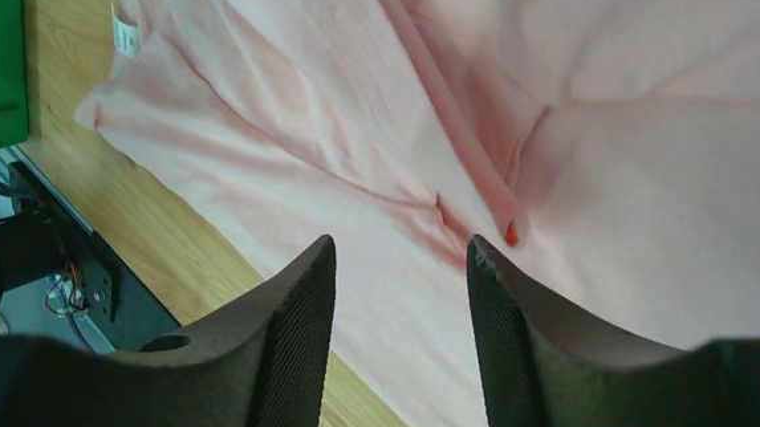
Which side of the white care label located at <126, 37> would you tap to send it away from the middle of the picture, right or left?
Right

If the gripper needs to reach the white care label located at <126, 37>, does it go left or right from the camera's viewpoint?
Left

